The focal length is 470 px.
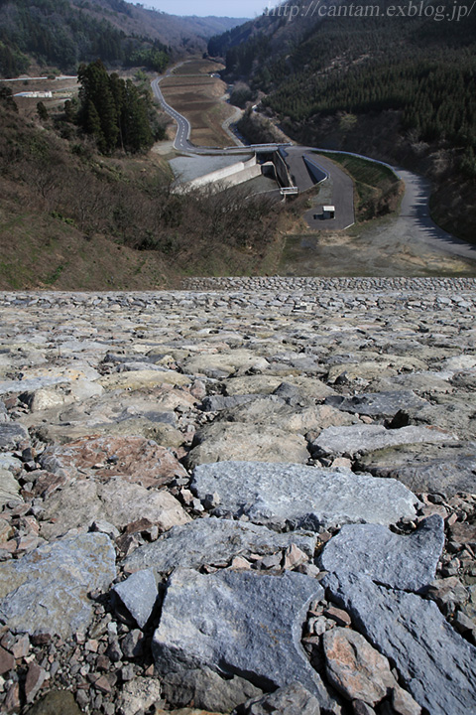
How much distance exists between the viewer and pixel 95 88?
1813 inches

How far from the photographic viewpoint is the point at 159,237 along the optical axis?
22.6 m

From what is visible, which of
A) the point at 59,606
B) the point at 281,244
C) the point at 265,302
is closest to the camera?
the point at 59,606

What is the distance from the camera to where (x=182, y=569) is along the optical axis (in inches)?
78.0

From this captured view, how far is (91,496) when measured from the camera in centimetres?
258

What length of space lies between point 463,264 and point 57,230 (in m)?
24.1

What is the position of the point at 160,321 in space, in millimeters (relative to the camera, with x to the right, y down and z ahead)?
(-1536, -714, 9219)

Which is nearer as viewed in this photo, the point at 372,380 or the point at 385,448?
the point at 385,448

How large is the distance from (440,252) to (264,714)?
1337 inches

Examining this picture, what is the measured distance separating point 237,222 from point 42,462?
27.9m

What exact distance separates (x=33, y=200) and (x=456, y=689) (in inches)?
891

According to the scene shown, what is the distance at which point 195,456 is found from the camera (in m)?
3.06

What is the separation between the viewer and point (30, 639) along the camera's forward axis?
1.73m

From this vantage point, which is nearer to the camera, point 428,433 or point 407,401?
point 428,433

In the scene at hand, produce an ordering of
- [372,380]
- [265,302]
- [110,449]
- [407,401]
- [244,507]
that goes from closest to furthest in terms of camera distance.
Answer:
1. [244,507]
2. [110,449]
3. [407,401]
4. [372,380]
5. [265,302]

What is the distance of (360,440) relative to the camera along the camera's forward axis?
10.9ft

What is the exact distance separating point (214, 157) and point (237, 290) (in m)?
47.1

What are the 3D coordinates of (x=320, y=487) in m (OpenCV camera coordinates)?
(0.47, 0.74, 2.66)

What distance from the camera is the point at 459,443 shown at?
3.20 meters

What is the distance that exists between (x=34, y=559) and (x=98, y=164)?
45.0 m

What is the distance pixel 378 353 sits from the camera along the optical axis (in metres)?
6.29

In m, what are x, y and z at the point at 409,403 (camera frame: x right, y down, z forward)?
(1.46, 0.39, 3.99)

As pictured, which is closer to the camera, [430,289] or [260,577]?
[260,577]
